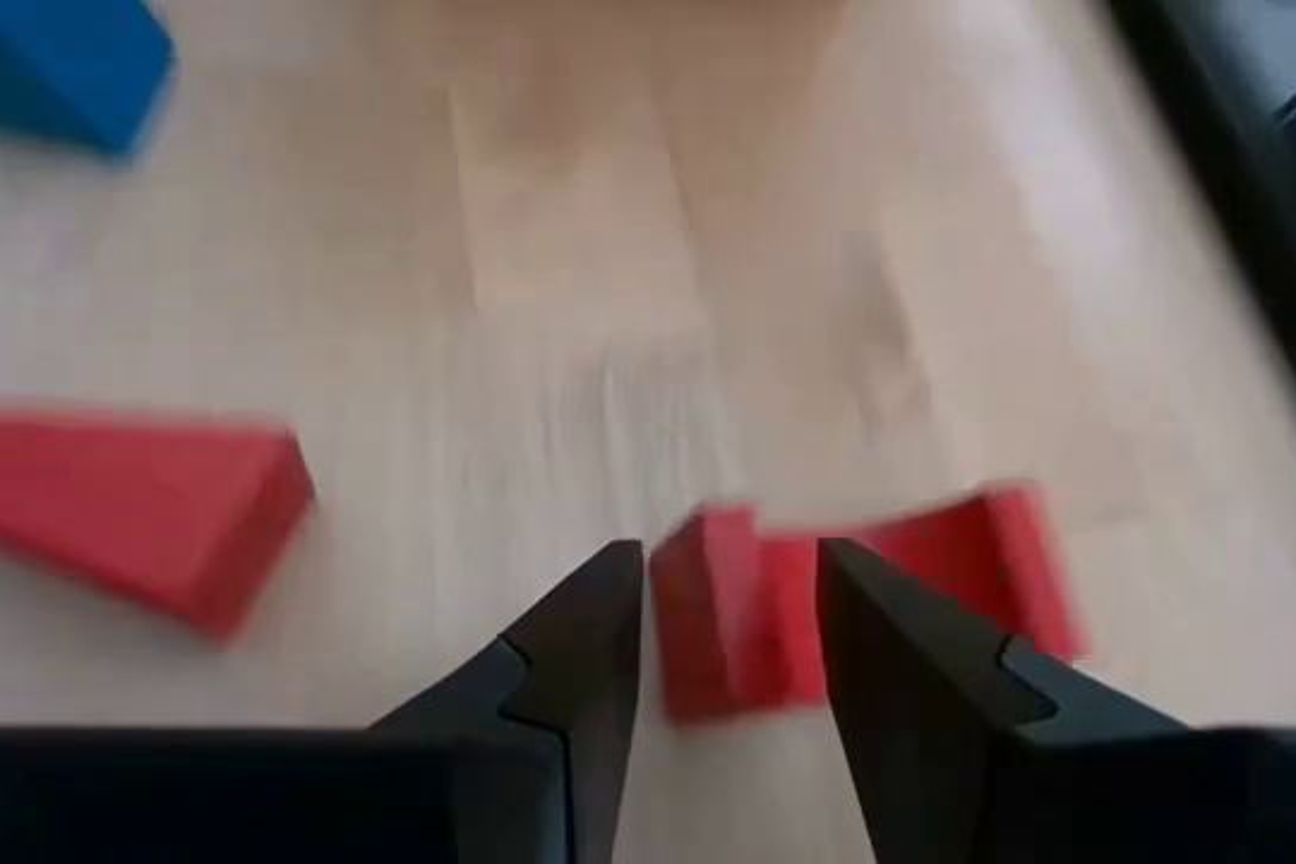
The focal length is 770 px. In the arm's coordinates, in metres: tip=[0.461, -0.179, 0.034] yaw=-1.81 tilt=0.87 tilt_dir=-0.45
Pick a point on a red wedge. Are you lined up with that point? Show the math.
Red wedge: pixel (99, 502)
Where the gripper would land if it went straight down: (722, 572)
Error right in the image ≈ -0.079 m
Error up in the image ≈ 0.000 m
Image right, in the arm's axes = (cos(yaw), sin(yaw)) = (cos(-1.81), sin(-1.81)) = (-0.237, -0.972)
Image up, in the arm's axes = (-sin(yaw), cos(yaw)) = (0.972, -0.237)
Move = error right × image right + error up × image up = -0.079 × (-0.237, -0.972) + 0.000 × (0.972, -0.237) = (0.019, 0.077) m
Target = tip + move = (0.461, -0.179) + (0.019, 0.077) = (0.480, -0.102) m
Length of the move = √(0.019² + 0.077²) = 0.079 m
Lined up (within 0.02 m)? 0.079 ≥ 0.02, so no
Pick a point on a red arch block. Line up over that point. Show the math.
Red arch block: pixel (790, 620)
Where the gripper would land if it went straight down: (722, 572)
Error right in the image ≈ 0.013 m
Error up in the image ≈ -0.005 m
Image right, in the arm's axes = (cos(yaw), sin(yaw)) = (cos(-1.81), sin(-1.81)) = (-0.237, -0.972)
Image up, in the arm's axes = (-sin(yaw), cos(yaw)) = (0.972, -0.237)
Move = error right × image right + error up × image up = 0.013 × (-0.237, -0.972) + (-0.005) × (0.972, -0.237) = (-0.008, -0.011) m
Target = tip + move = (0.461, -0.179) + (-0.008, -0.011) = (0.453, -0.190) m
Length of the move = √((-0.008)² + (-0.011)²) = 0.014 m
Lined up before the move (within 0.02 m)? 0.014 < 0.02, so yes
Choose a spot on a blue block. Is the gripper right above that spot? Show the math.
Blue block: pixel (39, 58)
Where the gripper would land if it went straight down: (722, 572)
Error right in the image ≈ -0.111 m
Error up in the image ≈ 0.074 m
Image right, in the arm's axes = (cos(yaw), sin(yaw)) = (cos(-1.81), sin(-1.81)) = (-0.237, -0.972)
Image up, in the arm's axes = (-sin(yaw), cos(yaw)) = (0.972, -0.237)
Move = error right × image right + error up × image up = -0.111 × (-0.237, -0.972) + 0.074 × (0.972, -0.237) = (0.098, 0.090) m
Target = tip + move = (0.461, -0.179) + (0.098, 0.090) = (0.559, -0.089) m
Length of the move = √(0.098² + 0.090²) = 0.133 m
Lined up (within 0.02 m)? 0.133 ≥ 0.02, so no
